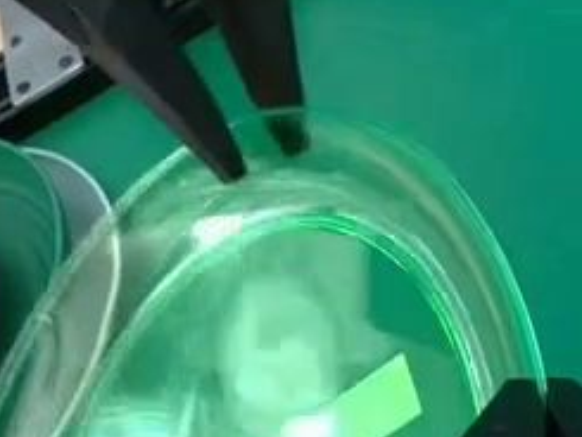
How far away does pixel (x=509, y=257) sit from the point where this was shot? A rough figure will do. 308 mm.
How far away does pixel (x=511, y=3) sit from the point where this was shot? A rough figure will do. 394 mm.
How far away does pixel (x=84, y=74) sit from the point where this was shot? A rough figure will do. 509 mm.
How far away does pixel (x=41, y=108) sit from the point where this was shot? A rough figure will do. 515 mm.
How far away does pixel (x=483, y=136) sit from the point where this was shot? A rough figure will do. 351 mm.
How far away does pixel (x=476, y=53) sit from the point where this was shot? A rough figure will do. 385 mm.
